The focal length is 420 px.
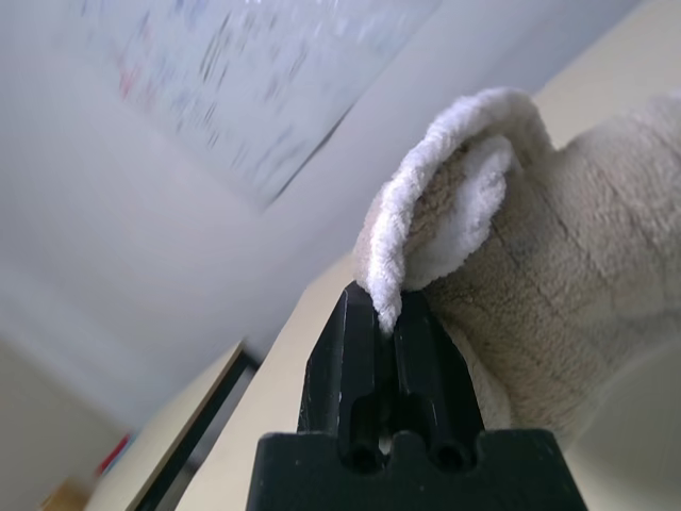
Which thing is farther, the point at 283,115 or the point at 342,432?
the point at 283,115

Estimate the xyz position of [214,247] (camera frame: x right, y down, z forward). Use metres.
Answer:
(-0.437, -0.034, 1.526)

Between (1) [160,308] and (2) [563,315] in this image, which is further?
(1) [160,308]

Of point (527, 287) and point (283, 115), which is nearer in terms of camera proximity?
point (527, 287)

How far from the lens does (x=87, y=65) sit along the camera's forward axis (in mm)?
1278

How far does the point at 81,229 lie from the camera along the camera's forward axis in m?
1.639

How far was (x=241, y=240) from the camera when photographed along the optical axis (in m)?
1.476

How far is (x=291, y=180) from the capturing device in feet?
4.280

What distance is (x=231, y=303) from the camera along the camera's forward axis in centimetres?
165.1

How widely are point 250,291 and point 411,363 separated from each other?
5.074 ft

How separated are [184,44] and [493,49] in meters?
0.824

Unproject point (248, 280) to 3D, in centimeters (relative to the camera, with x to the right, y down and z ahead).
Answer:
(-32.1, 8.8, 156.4)

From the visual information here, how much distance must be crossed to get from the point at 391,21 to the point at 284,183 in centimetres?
54.3

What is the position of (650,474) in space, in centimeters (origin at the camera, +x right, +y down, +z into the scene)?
(15.6, 10.7, 20.6)

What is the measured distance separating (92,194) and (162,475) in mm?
1008

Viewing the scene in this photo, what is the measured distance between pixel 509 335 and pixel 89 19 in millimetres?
1498

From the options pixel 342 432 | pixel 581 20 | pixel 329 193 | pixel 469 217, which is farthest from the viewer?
pixel 329 193

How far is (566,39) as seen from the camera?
94.3 centimetres

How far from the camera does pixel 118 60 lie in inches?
48.99

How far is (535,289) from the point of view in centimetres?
12.1

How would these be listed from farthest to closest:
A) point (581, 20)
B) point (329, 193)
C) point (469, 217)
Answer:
point (329, 193) > point (581, 20) > point (469, 217)

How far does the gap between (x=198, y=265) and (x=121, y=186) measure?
38.6cm

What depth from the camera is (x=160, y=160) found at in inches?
54.72
